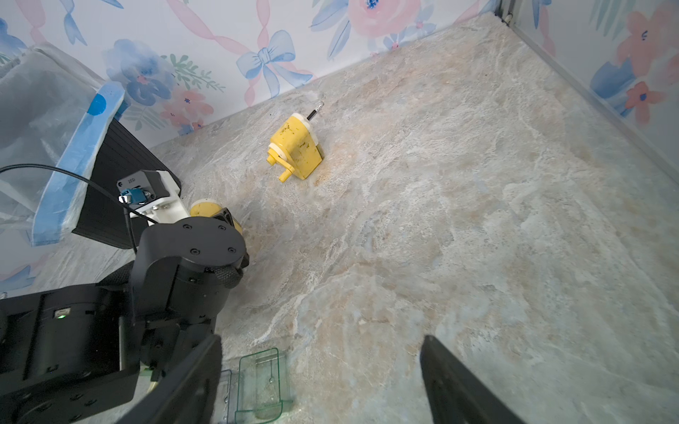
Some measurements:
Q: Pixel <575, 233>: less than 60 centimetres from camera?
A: Yes.
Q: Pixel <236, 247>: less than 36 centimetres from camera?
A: Yes.
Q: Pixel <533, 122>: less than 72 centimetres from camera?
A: Yes.
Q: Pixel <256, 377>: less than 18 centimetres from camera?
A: No.
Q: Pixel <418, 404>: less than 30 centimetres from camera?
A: Yes.
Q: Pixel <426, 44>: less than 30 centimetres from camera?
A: No.
